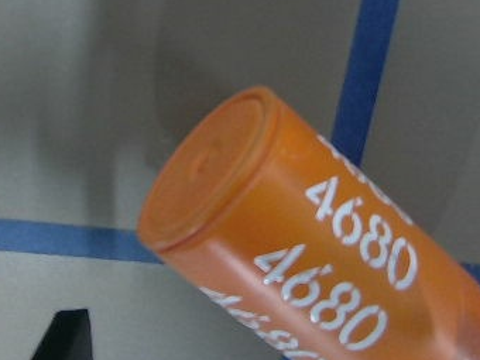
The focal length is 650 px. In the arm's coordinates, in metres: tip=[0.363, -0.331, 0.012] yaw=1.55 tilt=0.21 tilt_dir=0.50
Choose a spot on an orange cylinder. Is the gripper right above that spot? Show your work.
Orange cylinder: pixel (257, 211)
Going straight down, the gripper lands at: (286, 320)
Offset right in the image ≈ -0.009 m
Offset up in the image ≈ 0.041 m
Image right, in the arm's axes = (cos(yaw), sin(yaw)) = (cos(1.55), sin(1.55)) = (0.021, 1.000)
Image up, in the arm's axes = (-sin(yaw), cos(yaw)) = (-1.000, 0.021)
Move = offset right * image right + offset up * image up = -0.009 * (0.021, 1.000) + 0.041 * (-1.000, 0.021) = (-0.041, -0.008) m
Target = tip + move = (0.363, -0.331) + (-0.041, -0.008) = (0.322, -0.339) m
Distance to move = sqrt((-0.041)^2 + (-0.008)^2) = 0.042 m
Lined up (within 0.02 m)? 0.042 >= 0.02, so no
